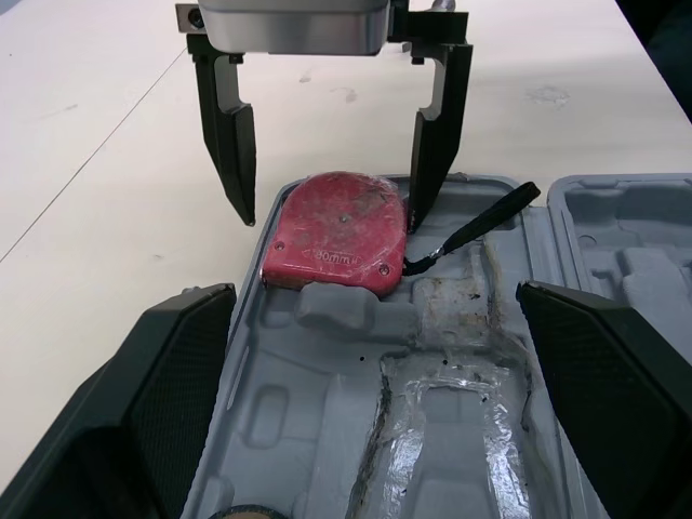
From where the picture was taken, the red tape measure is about 188 millimeters away.
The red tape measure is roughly 58 millimeters across.
